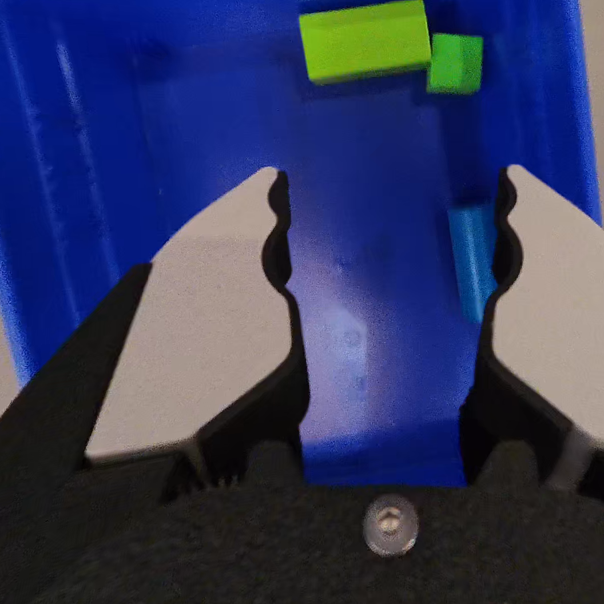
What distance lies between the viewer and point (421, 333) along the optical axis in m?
0.272

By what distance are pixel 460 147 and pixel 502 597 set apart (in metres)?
0.228

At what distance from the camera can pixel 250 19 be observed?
0.212 meters

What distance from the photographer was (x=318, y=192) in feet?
0.839

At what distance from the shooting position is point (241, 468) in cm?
7.7

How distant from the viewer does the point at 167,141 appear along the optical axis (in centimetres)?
26.0

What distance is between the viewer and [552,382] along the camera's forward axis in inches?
2.58

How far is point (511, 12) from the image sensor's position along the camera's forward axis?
0.161 m

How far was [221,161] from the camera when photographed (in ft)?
0.849

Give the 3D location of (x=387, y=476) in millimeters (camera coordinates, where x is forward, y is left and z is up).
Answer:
(304, -56, -102)

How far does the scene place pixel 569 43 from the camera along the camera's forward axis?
0.416 feet

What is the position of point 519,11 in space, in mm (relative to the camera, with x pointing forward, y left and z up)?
(154, -87, 117)

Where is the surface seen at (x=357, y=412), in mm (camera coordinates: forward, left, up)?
(295, -37, -62)
